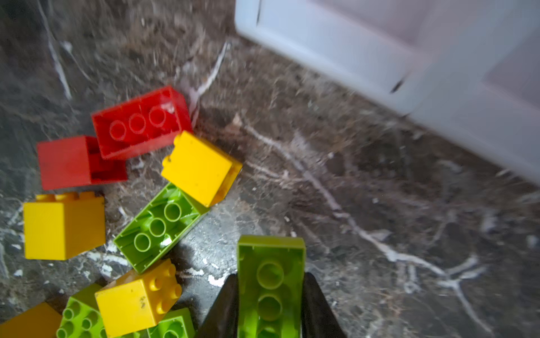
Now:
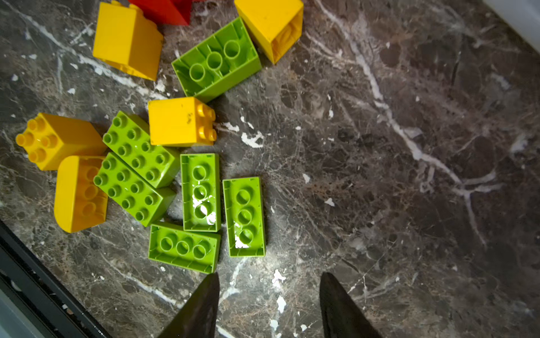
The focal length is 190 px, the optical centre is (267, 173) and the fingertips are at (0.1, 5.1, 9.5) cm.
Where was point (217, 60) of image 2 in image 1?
[160, 226]
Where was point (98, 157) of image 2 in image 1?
out of view
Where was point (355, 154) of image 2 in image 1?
[330, 270]
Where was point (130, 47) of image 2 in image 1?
[64, 238]
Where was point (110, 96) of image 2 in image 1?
[61, 269]
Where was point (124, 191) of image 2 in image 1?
out of view
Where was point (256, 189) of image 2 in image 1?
out of view
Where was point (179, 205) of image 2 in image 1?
out of view
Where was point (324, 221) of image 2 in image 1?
out of view
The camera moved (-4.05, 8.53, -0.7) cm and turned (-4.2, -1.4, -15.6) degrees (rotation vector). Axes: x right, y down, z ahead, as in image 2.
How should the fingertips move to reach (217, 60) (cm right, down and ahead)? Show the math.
Same point in image 1: (160, 226)
Lens distortion: small, but non-square pixels can throw off triangulation
Depth by eye ≈ 15.3 cm
Right of the camera ≈ -4.0 cm
Down from the camera ≈ -8.5 cm
From the fingertips = (right, down, depth) - fingertips = (-4.0, -8.5, 15.3) - (0.1, 5.1, 9.5) = (-4.1, -13.6, 5.8) cm
If I closed now, would that point be between the fingertips? no
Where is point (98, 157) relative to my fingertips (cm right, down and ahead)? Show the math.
Same point in image 1: out of view, so can't triangulate
Depth by eye ≈ 17.8 cm
Right of the camera = (x - centre x) × depth / focal length = (98 - 267) × 17.8 / 190 = -15.8 cm
Down from the camera = (y - centre y) × depth / focal length = (157 - 173) × 17.8 / 190 = -1.5 cm
From the fingertips = (right, down, depth) - fingertips = (-15.8, -1.5, 17.8) - (0.1, 5.1, 9.5) = (-15.9, -6.6, 8.3) cm
If I closed now, would that point be between the fingertips? no
